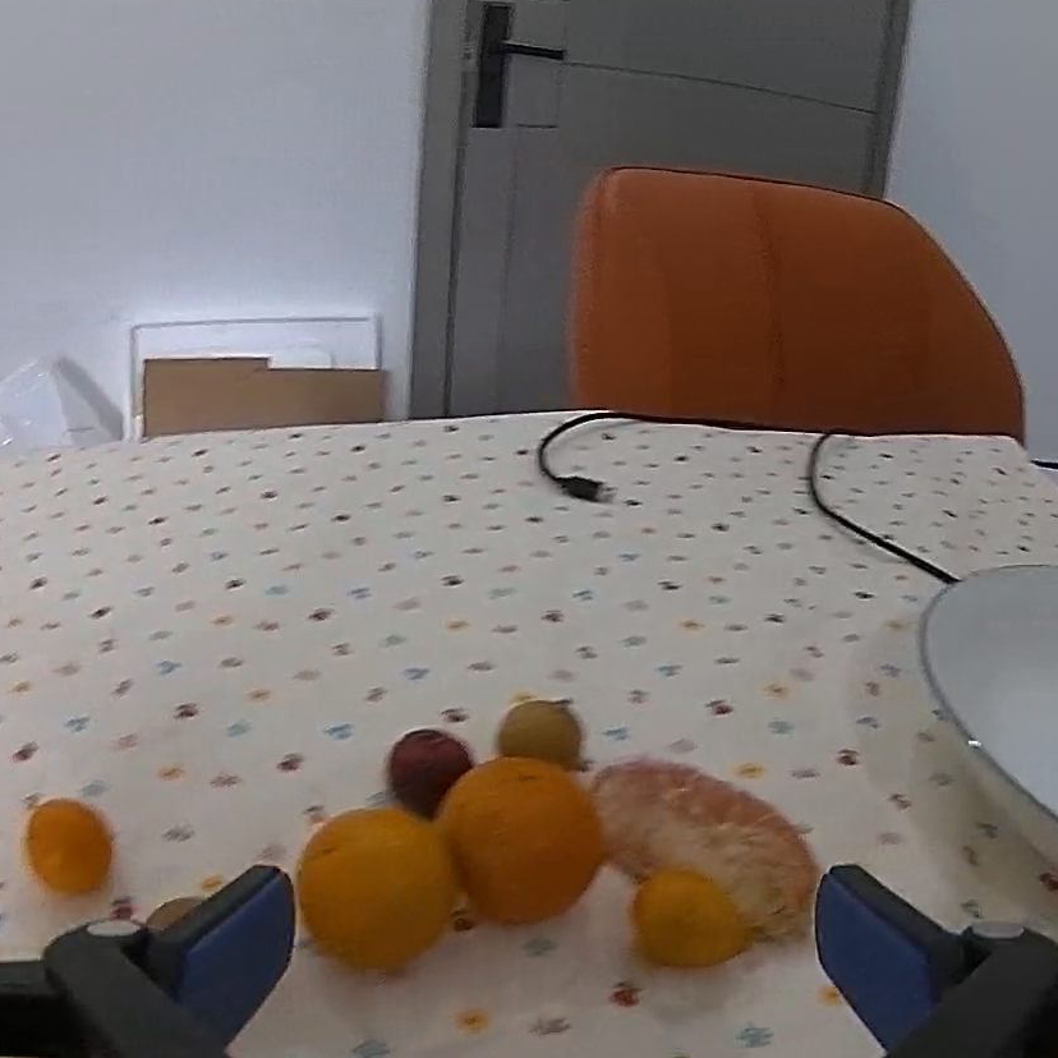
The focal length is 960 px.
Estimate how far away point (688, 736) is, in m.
0.310
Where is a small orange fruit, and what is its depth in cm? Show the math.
Location: (684, 916)
Edge pixels: (693, 872), (693, 970)
Span in pixels = 970 − 872 = 98 px
Physical span ≈ 2.4 cm
Depth = focal length × physical span ÷ span in pixels = 960 × 2.4 ÷ 98 = 23.5 cm
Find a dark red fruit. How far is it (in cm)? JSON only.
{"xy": [428, 764], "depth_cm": 26.3}
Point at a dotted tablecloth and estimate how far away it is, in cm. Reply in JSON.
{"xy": [185, 594], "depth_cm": 36.2}
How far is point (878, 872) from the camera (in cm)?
26.0
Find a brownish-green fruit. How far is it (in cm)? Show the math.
Location: (542, 730)
Edge pixels: (499, 723), (583, 740)
Span in pixels = √((583 − 499)² + (740 − 723)²) = 86 px
Physical span ≈ 2.5 cm
Depth = focal length × physical span ÷ span in pixels = 960 × 2.5 ÷ 86 = 27.9 cm
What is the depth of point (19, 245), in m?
1.420
